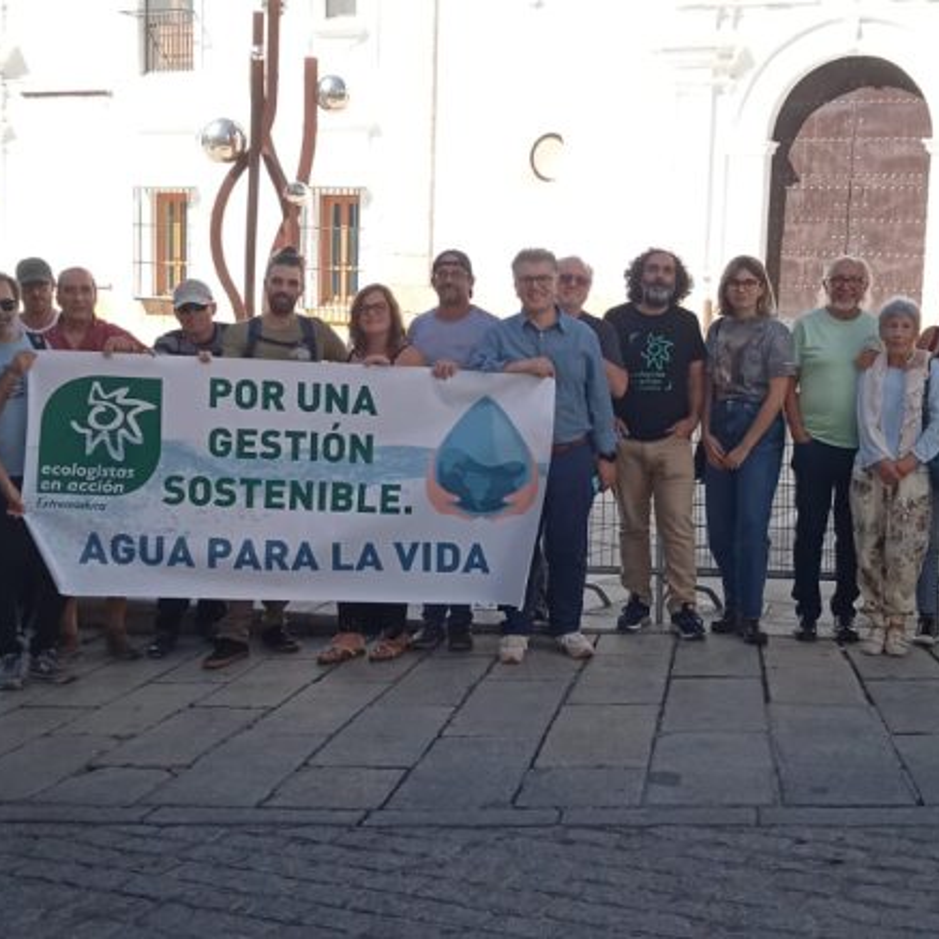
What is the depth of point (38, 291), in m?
7.559
